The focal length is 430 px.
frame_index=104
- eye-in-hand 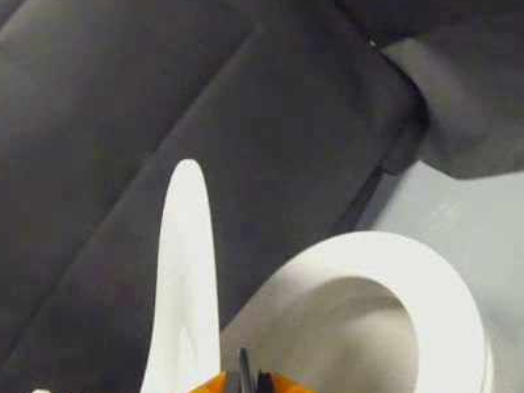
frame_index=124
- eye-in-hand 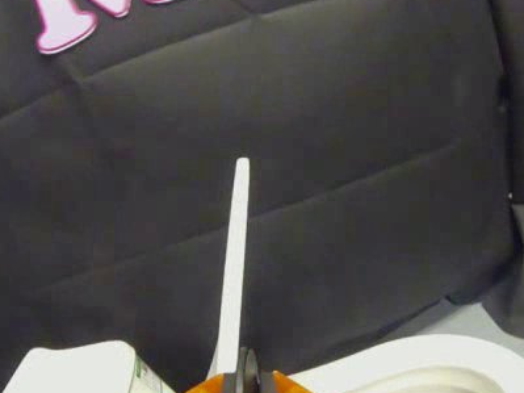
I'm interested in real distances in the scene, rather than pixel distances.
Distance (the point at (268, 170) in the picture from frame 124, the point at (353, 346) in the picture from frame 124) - 55.7 centimetres
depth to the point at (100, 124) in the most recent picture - 70.8 centimetres
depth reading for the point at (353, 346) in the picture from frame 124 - 98.0 centimetres
